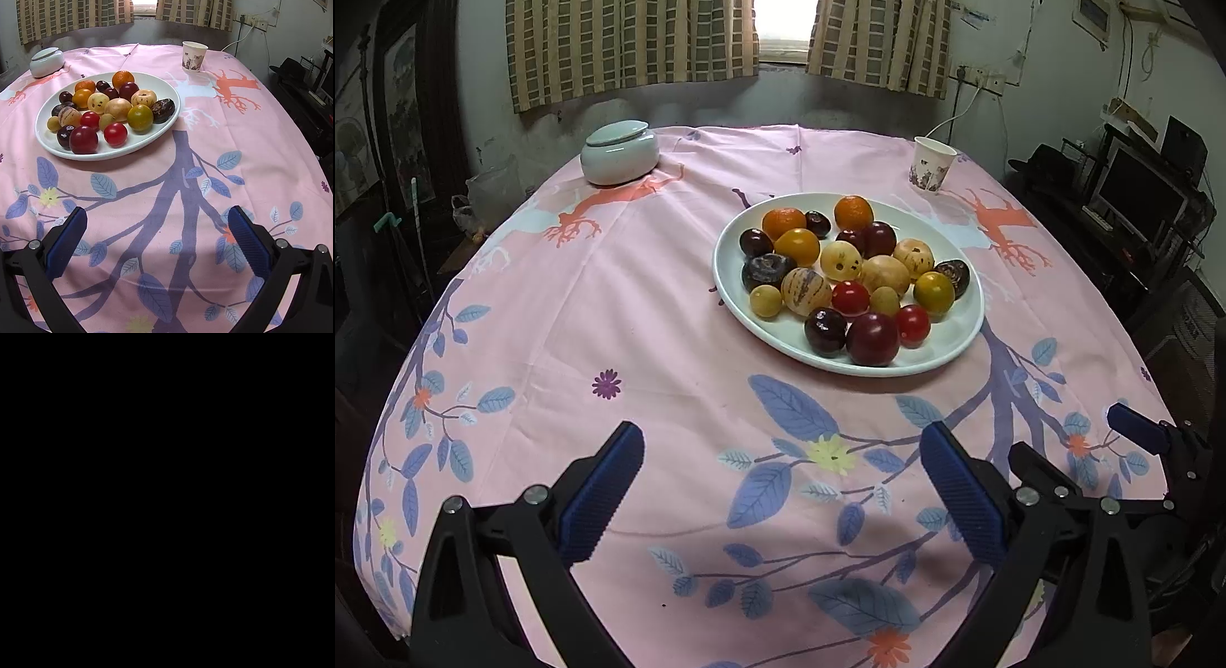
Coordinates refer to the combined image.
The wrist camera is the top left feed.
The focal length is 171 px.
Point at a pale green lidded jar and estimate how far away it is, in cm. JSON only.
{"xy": [47, 58], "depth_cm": 41.2}
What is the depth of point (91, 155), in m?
0.188
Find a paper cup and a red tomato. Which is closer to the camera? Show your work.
Paper cup: at (194, 56), depth ≈ 39.5 cm
Red tomato: at (116, 134), depth ≈ 22.2 cm
Comparison: 22.2 < 39.5
Closer: red tomato
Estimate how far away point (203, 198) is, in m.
0.194
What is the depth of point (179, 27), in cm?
87.6
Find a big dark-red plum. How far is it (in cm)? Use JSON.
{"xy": [84, 139], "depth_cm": 20.0}
